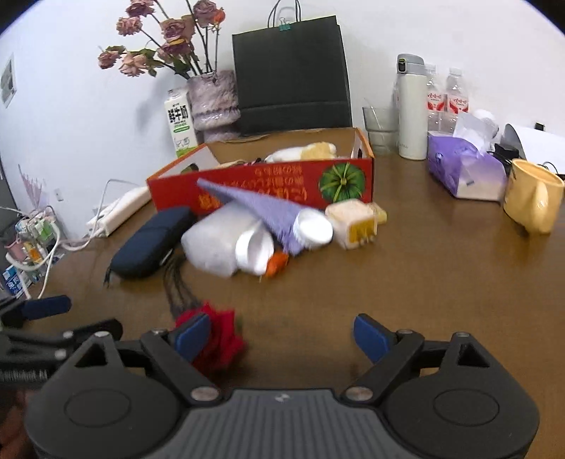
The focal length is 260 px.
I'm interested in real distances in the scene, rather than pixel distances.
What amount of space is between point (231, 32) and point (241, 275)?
65.8 centimetres

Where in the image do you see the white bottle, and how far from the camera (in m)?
[226, 243], 0.236 m

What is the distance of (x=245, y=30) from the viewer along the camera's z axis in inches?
19.24

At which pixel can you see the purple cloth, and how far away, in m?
(261,208), 0.264 m

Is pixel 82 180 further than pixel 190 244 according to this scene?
Yes

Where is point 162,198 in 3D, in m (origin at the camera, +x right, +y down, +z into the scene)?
(-0.184, -0.084, 0.363)

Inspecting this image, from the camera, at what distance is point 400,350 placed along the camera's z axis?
0.253 ft

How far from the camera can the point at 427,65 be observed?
42.8 centimetres

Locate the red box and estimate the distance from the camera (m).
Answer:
(268, 186), 0.326 m

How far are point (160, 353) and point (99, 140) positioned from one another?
117.4 cm

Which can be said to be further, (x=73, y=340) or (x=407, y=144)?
(x=407, y=144)

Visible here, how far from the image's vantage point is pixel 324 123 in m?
0.52

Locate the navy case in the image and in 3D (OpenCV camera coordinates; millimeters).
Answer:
(152, 240), at (-155, -16, 281)

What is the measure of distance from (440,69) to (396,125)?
212mm

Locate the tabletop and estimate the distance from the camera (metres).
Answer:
(441, 282), 0.204 metres

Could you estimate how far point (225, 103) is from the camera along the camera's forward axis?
0.55 metres

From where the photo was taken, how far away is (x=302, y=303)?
8.35 inches

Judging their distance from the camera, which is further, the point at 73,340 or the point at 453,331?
the point at 453,331

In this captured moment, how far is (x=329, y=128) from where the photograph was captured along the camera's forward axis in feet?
1.53

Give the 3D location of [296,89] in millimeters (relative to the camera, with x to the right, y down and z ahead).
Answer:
(26, -357, 487)

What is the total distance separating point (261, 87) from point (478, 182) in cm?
47.8

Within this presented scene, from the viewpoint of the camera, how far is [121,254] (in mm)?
274
